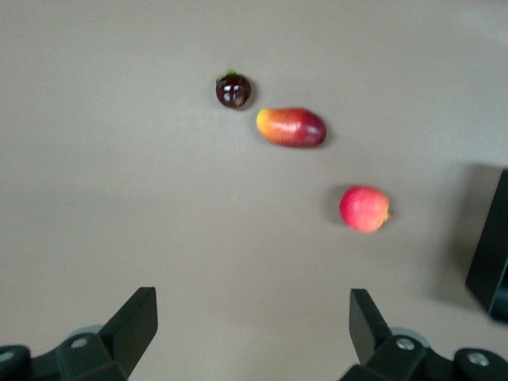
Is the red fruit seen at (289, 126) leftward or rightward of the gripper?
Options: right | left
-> right
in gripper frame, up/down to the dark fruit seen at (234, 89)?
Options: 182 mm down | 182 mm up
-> 182 mm up
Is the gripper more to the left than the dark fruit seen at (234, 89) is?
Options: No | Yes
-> No
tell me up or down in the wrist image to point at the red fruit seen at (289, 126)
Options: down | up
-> up
